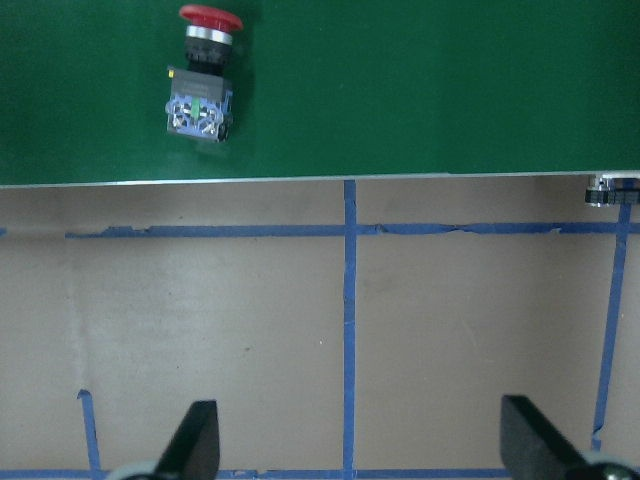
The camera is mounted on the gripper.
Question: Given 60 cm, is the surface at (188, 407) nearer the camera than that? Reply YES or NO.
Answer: YES.

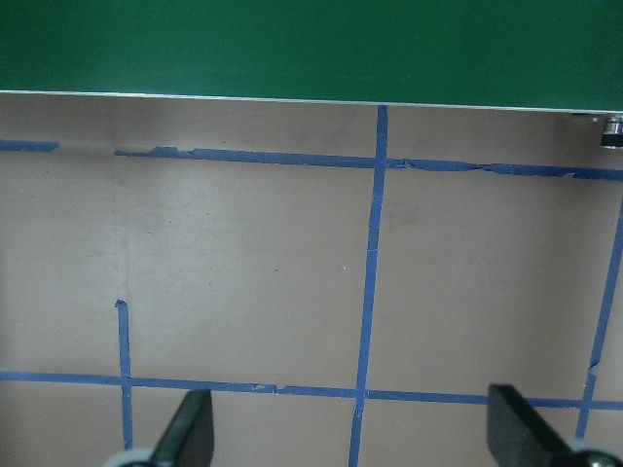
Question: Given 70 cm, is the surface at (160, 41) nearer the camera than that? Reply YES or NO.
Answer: YES.

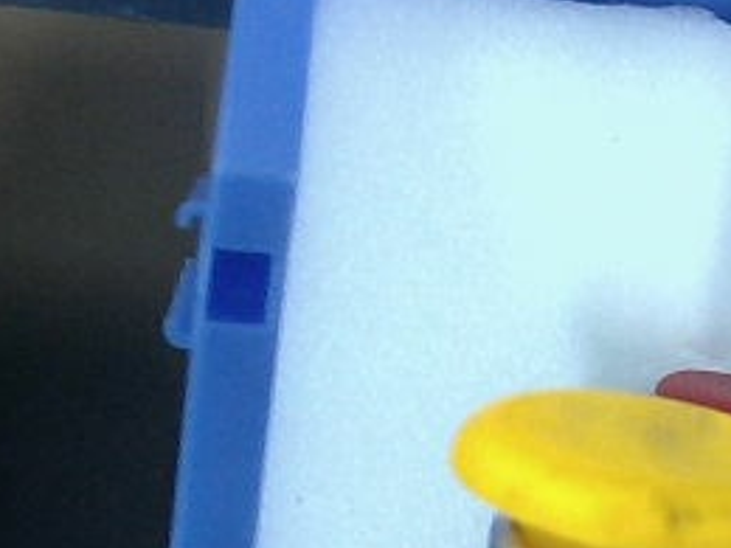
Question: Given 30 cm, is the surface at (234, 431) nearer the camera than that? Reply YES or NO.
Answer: YES.

